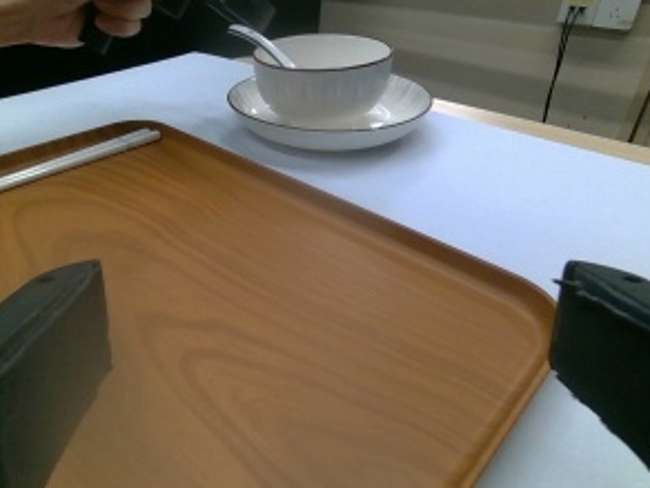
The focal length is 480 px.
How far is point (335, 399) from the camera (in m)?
0.20
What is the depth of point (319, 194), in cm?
31.6
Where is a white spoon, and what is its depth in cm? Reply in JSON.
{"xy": [250, 34], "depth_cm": 39.6}
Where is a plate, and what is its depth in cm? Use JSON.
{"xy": [363, 130], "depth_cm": 36.3}
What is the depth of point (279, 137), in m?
0.38
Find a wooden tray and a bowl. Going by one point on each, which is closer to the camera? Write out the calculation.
Wooden tray: pixel (321, 384), depth: about 20.2 cm
Bowl: pixel (330, 88), depth: about 36.0 cm
Comparison: 20.2 < 36.0
Closer: wooden tray
